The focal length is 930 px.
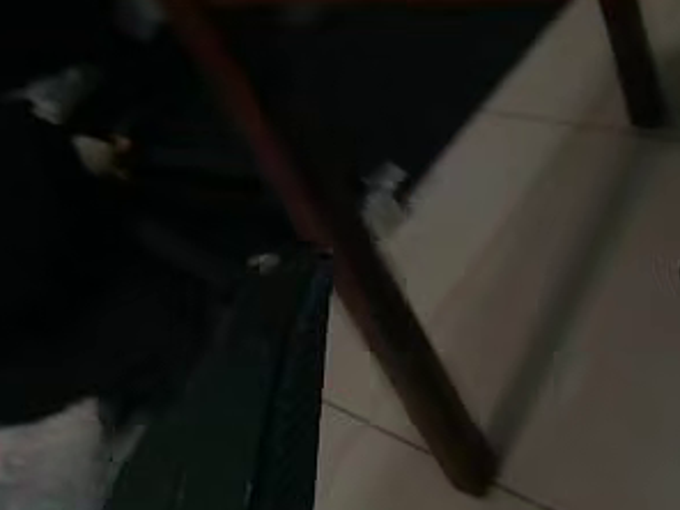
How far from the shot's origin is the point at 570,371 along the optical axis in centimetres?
99.3

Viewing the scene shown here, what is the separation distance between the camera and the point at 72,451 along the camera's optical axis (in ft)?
3.934

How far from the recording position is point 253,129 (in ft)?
2.204

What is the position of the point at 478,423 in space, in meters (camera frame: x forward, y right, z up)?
(0.999, 0.146, -0.176)

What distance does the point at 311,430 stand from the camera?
0.310ft

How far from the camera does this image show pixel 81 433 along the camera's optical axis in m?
1.212

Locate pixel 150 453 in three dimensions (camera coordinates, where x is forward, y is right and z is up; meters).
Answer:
(0.080, -0.015, -0.016)

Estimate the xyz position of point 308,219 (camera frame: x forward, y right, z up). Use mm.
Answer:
(722, -24, 28)

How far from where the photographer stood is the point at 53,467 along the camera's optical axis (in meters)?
1.187

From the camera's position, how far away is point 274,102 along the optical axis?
25.78 inches

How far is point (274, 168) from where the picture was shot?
69.7 centimetres

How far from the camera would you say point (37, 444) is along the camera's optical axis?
4.003 ft
